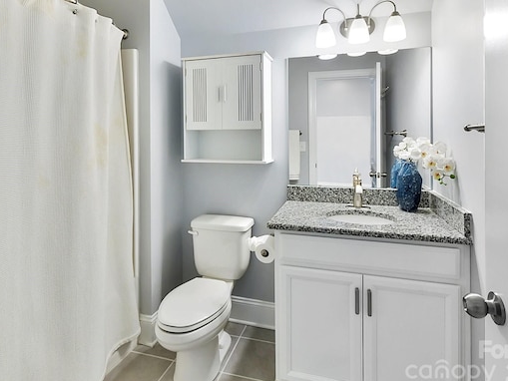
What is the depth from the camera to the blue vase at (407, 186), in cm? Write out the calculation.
Edges: (410, 161), (406, 212)
Real size parallel to the image plane ≈ 27.5 cm
Size in the image = √((410 - 406)² + (212 - 161)²) = 51 px
Focal length ≈ 300 px
Distance = focal length × real size / size in the image = 300 × 27.5 / 51 = 161.8 cm
